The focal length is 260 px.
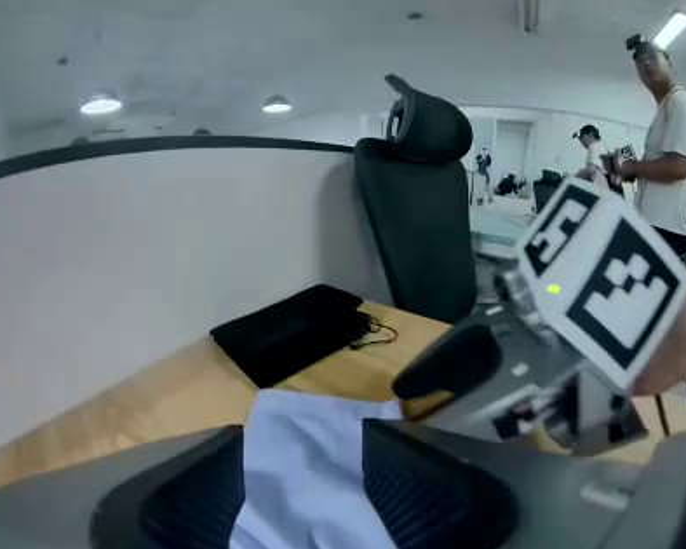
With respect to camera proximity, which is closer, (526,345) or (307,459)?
(526,345)

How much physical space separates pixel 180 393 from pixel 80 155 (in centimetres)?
25.1

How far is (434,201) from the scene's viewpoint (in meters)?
0.611

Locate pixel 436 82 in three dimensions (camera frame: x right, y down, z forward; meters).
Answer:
(1.684, -3.279, 4.015)

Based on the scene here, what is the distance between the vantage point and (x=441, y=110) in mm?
570

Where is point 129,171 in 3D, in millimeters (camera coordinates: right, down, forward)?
(-204, -108, 200)

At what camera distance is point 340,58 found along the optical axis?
4.103 meters

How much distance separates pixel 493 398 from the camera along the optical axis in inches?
5.35

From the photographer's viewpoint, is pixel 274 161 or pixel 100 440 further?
pixel 274 161

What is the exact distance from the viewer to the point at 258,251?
368 mm

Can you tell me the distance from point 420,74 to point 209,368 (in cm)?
539.3

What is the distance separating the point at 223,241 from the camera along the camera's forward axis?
0.313 m

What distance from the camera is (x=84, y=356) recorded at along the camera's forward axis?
17.9 cm

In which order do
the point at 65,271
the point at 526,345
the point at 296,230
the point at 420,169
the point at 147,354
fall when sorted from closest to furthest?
the point at 526,345, the point at 65,271, the point at 147,354, the point at 296,230, the point at 420,169

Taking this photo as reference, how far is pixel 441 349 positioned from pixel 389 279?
0.986ft

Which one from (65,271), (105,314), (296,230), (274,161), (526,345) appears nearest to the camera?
(526,345)

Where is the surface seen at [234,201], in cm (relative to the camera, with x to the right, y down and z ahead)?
(-13.8, -9.7, 31.6)

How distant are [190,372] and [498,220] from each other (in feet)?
4.718

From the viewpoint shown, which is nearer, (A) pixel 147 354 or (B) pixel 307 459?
(B) pixel 307 459

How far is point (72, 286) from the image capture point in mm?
166

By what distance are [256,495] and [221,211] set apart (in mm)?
300

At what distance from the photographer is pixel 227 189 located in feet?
0.994
